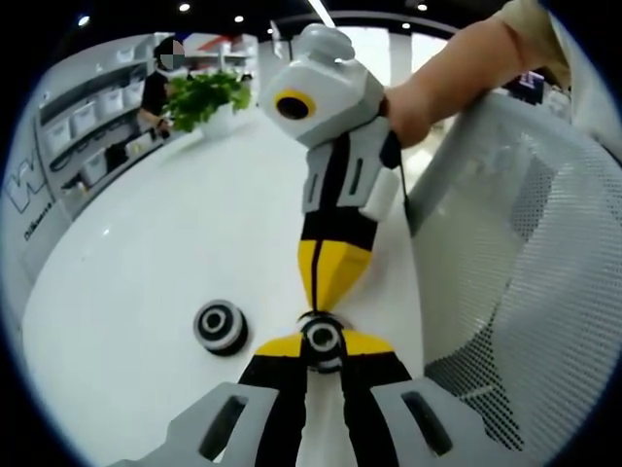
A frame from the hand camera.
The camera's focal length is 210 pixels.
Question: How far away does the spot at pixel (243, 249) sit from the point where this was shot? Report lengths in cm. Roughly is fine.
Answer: About 21 cm.

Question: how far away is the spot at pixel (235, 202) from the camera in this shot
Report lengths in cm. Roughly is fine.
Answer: About 28 cm.

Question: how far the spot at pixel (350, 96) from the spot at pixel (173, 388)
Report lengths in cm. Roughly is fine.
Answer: About 24 cm.

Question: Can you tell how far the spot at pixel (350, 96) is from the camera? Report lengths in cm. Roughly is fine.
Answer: About 10 cm.

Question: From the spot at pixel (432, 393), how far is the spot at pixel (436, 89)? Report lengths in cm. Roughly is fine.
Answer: About 23 cm.

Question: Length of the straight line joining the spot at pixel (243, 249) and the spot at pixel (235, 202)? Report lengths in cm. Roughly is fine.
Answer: About 10 cm.

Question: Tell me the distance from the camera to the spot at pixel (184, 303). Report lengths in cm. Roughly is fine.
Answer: About 16 cm.

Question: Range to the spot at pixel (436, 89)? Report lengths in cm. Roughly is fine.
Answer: About 14 cm.

